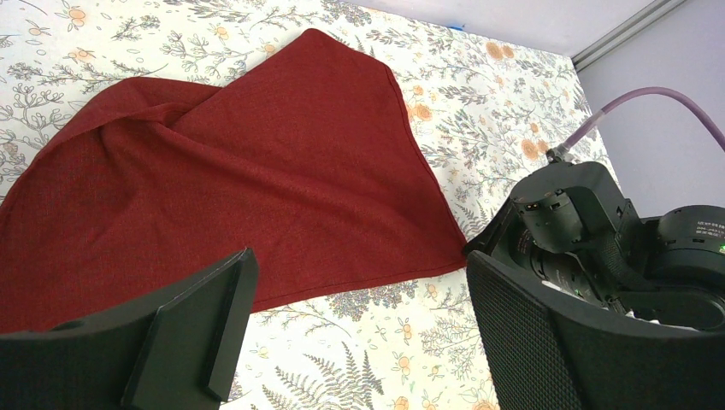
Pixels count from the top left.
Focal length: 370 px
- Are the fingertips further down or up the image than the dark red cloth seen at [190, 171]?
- In the image, the fingertips appear further down.
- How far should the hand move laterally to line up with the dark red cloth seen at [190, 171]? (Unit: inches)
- Best guess: 6.6 inches left.
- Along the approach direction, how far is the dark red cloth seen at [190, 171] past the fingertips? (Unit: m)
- The dark red cloth seen at [190, 171] is 0.177 meters ahead.
